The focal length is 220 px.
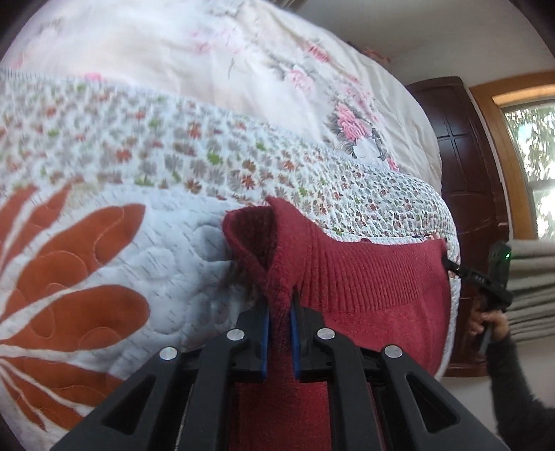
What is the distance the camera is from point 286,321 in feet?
0.310

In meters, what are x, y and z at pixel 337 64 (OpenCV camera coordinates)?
(0.224, -0.606, 0.632)

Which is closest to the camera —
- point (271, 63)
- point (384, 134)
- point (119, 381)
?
point (119, 381)

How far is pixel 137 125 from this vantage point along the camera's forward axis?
0.457 feet

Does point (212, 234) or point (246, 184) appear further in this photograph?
point (246, 184)

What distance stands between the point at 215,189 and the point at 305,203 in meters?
0.108

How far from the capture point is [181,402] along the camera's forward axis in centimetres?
5.0

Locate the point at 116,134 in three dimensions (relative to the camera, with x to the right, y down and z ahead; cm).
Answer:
(-12.4, -7.2, 12.4)

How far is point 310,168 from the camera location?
26.7cm

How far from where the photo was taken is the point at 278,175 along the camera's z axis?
214 millimetres

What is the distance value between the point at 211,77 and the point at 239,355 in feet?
1.645

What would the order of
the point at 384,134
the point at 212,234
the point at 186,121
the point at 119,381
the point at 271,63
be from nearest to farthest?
the point at 119,381, the point at 212,234, the point at 186,121, the point at 271,63, the point at 384,134

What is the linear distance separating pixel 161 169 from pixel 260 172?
0.301 feet

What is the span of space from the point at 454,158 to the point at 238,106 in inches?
43.89

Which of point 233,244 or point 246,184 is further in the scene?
point 246,184

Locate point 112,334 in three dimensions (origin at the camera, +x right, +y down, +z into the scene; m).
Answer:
(-0.070, 0.045, 0.064)

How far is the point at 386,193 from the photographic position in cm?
39.0

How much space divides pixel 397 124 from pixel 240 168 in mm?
850

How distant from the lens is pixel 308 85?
21.56 inches

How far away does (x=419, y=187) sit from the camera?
437 mm

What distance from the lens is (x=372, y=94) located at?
2.330ft

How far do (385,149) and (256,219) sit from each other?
2.201 feet

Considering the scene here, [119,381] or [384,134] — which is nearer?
[119,381]
